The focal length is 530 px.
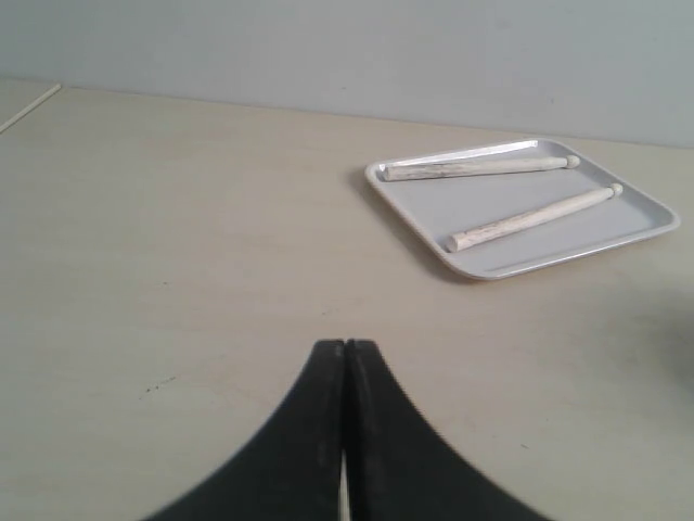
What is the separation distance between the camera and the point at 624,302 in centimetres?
40.9

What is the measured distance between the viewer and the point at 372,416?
0.08 meters

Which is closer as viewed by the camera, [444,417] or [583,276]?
[444,417]

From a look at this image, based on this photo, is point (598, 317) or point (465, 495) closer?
point (465, 495)

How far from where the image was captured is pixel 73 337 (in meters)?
0.34

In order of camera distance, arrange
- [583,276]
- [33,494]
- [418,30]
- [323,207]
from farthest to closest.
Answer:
1. [418,30]
2. [323,207]
3. [583,276]
4. [33,494]

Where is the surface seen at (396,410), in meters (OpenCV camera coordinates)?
(0.008, 0.028, 0.086)

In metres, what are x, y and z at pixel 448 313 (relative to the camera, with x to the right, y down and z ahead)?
(0.075, 0.055, 0.385)

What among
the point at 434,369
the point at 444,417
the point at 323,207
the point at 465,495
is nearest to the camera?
the point at 465,495

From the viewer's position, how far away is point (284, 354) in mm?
343

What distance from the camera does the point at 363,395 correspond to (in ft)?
0.30

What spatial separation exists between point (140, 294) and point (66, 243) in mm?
91

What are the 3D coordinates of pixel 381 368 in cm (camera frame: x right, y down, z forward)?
(0.7, 2.5, 10.1)

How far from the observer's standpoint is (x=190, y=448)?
285mm

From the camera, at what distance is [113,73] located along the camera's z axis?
66.0 cm

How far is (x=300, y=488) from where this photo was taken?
6.4 centimetres

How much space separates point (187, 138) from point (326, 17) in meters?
0.21

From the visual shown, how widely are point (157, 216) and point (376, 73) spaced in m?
0.33

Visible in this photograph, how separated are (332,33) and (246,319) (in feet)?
1.27

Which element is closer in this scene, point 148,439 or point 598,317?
point 148,439

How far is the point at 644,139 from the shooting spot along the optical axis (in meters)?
0.68

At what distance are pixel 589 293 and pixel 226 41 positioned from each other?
47.7 cm

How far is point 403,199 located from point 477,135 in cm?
19.4
